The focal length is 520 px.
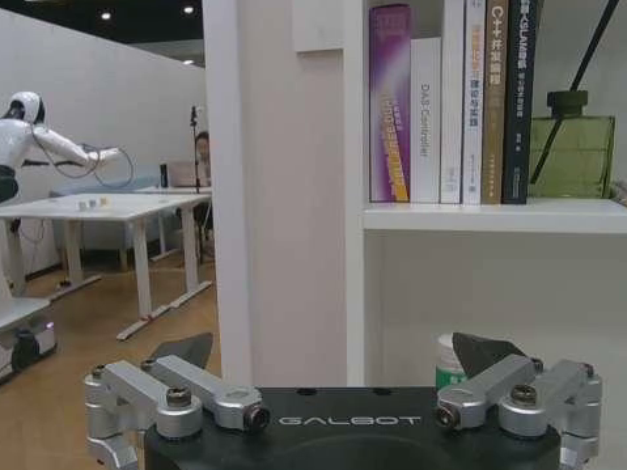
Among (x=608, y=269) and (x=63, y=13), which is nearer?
(x=608, y=269)

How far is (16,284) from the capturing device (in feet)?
10.836

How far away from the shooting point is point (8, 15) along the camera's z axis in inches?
152.21

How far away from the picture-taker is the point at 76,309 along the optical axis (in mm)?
3450

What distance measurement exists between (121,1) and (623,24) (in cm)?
649.0

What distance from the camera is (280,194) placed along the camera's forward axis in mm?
784

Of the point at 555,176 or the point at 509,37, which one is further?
the point at 555,176

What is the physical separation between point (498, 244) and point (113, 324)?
2.962 metres

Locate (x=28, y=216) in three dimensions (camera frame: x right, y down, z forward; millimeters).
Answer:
(-1711, -110, 3035)

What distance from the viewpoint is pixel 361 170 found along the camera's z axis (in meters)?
0.501

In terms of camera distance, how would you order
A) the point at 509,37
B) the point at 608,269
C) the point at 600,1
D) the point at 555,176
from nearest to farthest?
the point at 509,37 < the point at 555,176 < the point at 600,1 < the point at 608,269

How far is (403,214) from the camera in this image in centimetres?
50.2

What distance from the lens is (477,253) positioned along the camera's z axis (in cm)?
73.0

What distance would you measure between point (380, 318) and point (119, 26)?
6407mm

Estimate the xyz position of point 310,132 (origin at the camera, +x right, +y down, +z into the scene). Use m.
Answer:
(-0.004, -0.151, 0.756)

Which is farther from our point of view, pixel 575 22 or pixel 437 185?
pixel 575 22

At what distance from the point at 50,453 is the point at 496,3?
2128 mm

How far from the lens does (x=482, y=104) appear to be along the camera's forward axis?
0.516m

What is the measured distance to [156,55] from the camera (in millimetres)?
5727

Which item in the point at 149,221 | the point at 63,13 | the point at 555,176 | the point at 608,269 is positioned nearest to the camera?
the point at 555,176

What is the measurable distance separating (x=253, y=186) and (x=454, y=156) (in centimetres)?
35.3

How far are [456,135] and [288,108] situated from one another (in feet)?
1.003

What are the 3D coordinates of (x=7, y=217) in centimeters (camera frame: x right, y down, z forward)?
(-182.1, -10.1, 300.5)
